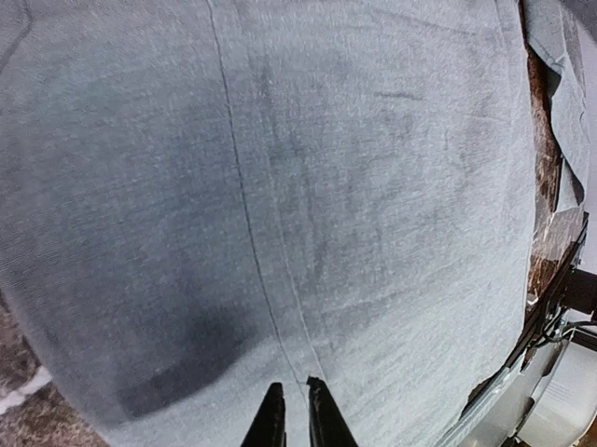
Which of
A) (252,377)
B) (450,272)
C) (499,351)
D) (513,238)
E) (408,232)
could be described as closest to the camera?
(252,377)

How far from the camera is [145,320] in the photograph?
8.6 cm

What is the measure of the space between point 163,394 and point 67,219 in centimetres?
6.5

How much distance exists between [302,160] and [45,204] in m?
0.08

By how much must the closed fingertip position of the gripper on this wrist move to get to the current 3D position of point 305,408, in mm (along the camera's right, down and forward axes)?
(4, 30, 37)

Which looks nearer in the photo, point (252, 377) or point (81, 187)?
point (81, 187)

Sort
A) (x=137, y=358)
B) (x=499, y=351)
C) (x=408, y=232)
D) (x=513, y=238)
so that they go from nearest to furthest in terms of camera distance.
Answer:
(x=137, y=358) < (x=408, y=232) < (x=513, y=238) < (x=499, y=351)

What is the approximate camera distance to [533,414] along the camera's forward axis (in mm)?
522

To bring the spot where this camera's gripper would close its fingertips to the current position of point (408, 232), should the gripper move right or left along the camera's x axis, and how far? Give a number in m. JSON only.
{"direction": "right", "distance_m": 0.048}

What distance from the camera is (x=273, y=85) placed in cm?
9.2

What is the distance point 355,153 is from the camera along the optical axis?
11.1cm

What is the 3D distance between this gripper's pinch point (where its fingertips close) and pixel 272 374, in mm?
25

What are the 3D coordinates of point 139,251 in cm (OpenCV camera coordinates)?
(-4.2, 0.8, 8.1)

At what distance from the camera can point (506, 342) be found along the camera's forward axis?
9.75 inches

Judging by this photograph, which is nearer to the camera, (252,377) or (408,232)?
(252,377)

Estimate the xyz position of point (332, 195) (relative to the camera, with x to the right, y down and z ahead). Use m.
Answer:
(0.015, -0.010, 0.110)

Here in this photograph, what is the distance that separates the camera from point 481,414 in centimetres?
29.8

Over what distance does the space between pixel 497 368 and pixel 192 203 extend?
0.31 m

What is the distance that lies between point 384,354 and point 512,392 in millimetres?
420

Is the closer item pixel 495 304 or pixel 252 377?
pixel 252 377

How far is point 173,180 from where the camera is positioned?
83 millimetres

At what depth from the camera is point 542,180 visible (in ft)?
0.78

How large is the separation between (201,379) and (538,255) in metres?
0.35

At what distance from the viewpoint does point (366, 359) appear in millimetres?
143

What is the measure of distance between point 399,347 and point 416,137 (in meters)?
0.11

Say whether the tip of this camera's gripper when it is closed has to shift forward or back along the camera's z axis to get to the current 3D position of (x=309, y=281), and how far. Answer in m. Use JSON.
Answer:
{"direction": "forward", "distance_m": 0.022}

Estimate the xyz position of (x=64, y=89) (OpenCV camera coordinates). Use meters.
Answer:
(-0.057, -0.034, 0.062)
